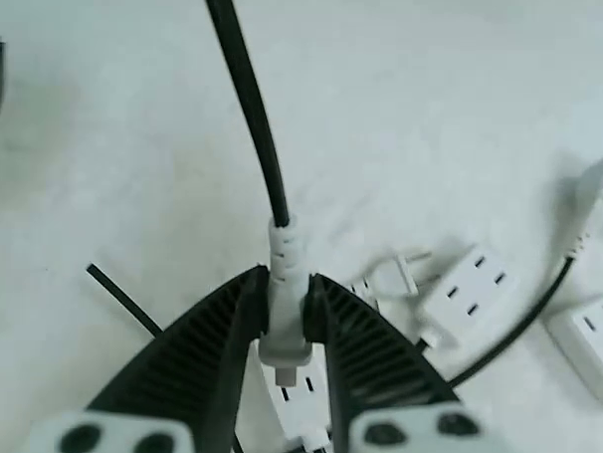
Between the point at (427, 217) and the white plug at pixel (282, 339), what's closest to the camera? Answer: That would be the white plug at pixel (282, 339).
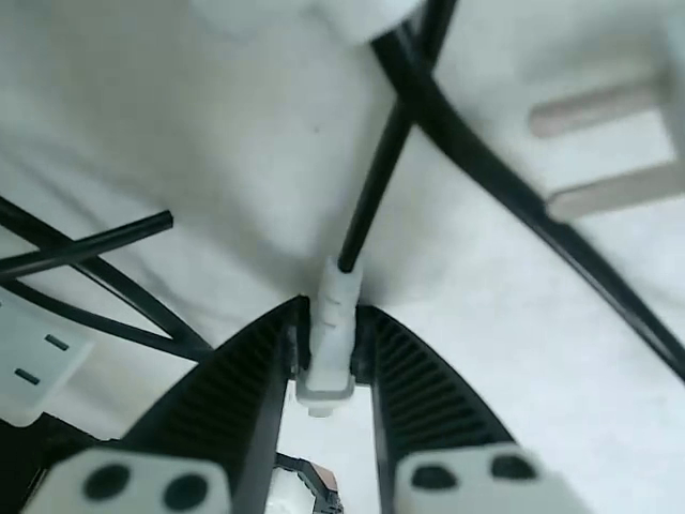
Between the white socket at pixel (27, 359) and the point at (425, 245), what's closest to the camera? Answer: That would be the point at (425, 245).
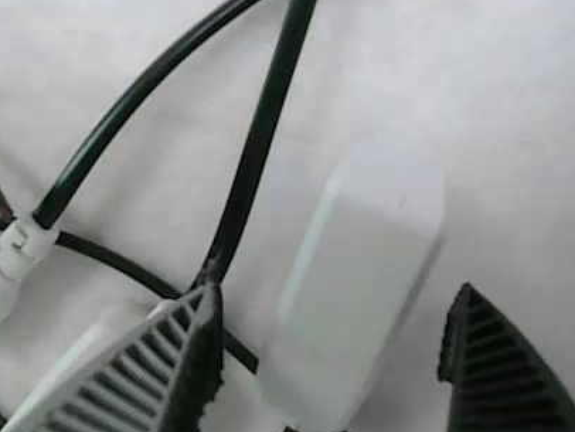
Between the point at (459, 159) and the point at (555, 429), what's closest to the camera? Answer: That would be the point at (555, 429).
